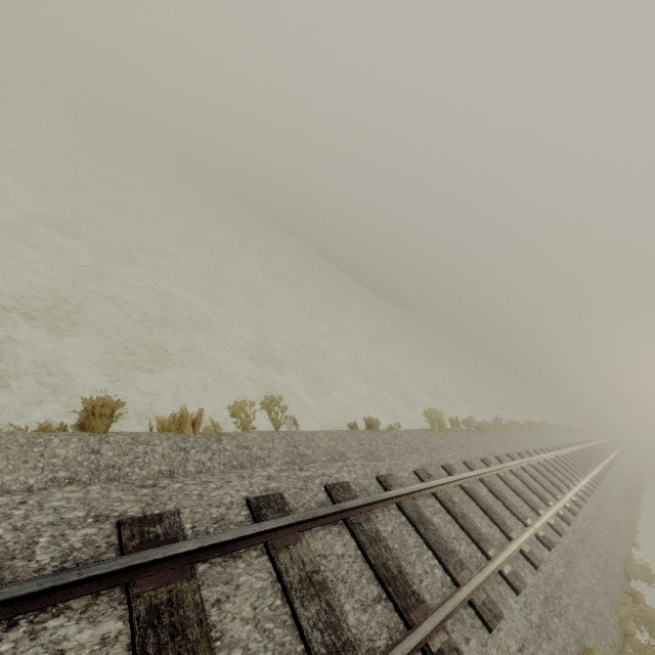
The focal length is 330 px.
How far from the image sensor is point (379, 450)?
734cm

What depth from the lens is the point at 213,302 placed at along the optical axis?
40.7ft

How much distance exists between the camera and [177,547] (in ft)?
9.66

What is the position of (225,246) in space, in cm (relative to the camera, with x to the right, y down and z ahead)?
(-676, -540, 2173)

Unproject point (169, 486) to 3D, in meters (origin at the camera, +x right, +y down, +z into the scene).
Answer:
(-1.80, 1.81, 3.72)

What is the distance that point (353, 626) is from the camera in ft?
11.3

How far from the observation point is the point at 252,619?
118 inches

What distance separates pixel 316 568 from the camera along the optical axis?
3736 millimetres

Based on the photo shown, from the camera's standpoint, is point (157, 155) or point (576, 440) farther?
point (157, 155)

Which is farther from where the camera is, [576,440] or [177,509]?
[576,440]

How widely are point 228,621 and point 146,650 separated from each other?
2.29 ft

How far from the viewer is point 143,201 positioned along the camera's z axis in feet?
65.1

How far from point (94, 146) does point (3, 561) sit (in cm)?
3302

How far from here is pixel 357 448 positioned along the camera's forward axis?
6.90 m

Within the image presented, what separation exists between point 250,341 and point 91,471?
7756mm

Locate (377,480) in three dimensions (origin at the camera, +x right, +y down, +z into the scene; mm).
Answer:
(912, 2812, 6020)

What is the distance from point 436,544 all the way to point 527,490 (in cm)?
665

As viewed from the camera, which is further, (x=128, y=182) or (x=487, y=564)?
(x=128, y=182)

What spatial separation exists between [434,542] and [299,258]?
34.1 metres

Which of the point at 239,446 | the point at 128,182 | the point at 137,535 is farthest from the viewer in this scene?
the point at 128,182

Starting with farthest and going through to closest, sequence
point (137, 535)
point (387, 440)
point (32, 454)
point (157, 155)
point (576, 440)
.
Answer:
point (157, 155) > point (576, 440) > point (387, 440) > point (32, 454) > point (137, 535)

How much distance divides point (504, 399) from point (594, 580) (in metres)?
24.6

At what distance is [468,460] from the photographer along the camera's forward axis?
9500mm
